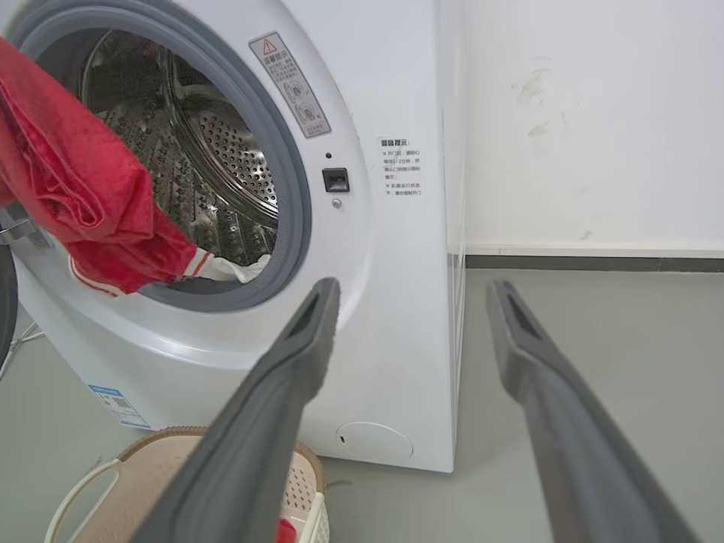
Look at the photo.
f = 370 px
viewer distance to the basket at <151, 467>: 0.554 metres
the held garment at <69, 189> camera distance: 0.252 metres
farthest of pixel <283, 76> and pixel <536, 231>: Pixel <536, 231>
